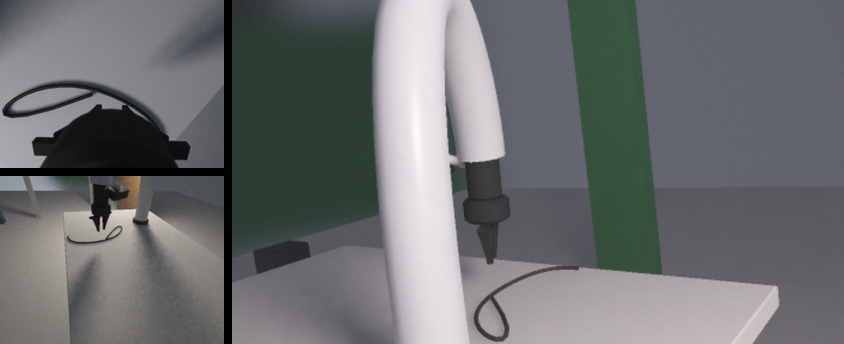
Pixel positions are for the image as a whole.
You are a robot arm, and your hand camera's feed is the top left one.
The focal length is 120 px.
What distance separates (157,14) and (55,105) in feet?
0.675

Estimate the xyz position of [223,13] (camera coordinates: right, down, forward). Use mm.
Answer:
(156, -98, 166)

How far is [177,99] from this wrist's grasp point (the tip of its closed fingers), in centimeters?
12.1

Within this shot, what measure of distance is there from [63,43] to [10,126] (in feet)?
0.567

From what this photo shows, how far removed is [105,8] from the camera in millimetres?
164

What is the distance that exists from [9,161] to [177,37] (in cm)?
36.2

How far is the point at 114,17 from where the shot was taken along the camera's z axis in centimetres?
16.6

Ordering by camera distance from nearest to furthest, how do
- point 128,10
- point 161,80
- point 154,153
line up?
point 154,153 → point 128,10 → point 161,80

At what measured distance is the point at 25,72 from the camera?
0.184 metres

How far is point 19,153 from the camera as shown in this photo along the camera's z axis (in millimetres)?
219

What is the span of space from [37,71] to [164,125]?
227 millimetres

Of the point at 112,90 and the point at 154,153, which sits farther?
the point at 112,90

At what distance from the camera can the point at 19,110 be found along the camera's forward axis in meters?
0.198

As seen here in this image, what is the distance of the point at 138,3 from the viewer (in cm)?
16.2

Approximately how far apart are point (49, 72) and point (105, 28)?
10.9cm

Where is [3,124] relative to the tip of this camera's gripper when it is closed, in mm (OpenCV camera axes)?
(-188, 42, 62)

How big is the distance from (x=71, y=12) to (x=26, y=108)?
169 millimetres

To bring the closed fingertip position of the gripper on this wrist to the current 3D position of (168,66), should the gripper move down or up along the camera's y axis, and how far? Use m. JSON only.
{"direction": "up", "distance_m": 0.056}

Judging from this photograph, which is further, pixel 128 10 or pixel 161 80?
pixel 161 80

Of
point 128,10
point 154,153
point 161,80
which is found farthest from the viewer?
point 161,80

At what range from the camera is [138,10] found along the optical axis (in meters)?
0.164

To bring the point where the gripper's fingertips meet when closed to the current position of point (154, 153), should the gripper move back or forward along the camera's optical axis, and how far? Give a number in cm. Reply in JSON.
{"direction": "back", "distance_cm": 9.9}

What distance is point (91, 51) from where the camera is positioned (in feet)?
0.580

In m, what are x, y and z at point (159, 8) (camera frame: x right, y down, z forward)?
(0.066, -0.105, 0.164)

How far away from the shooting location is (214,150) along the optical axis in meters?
1.096

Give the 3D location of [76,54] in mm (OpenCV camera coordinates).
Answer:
(-53, -45, 178)

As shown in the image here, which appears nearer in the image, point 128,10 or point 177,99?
point 128,10
